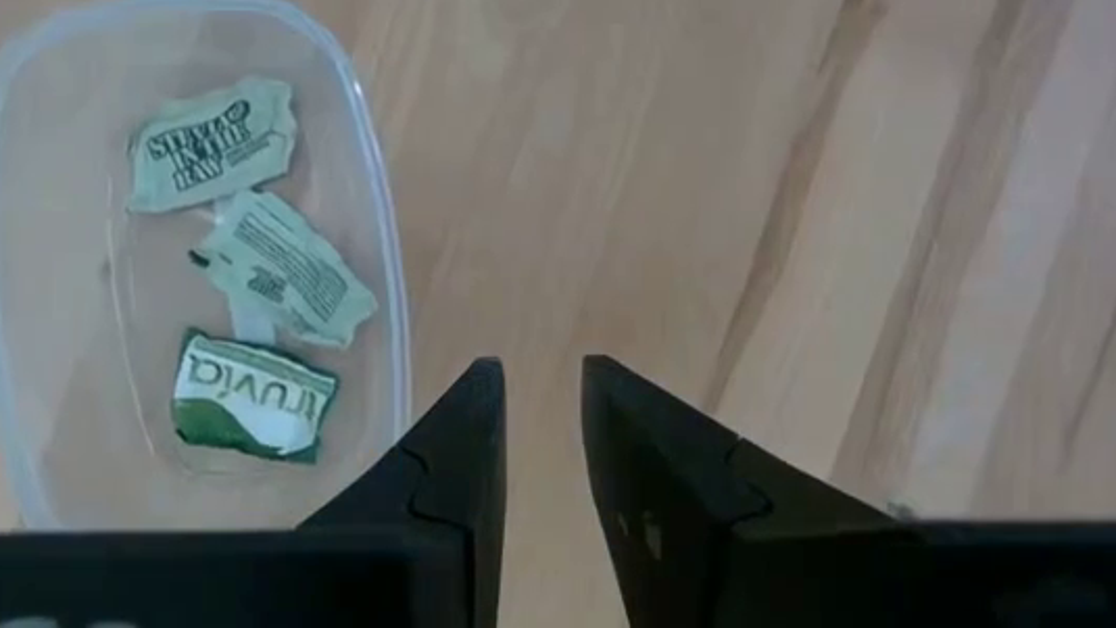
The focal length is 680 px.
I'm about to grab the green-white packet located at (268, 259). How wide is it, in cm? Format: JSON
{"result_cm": 2.8}
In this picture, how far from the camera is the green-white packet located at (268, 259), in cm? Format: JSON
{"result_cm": 20.3}
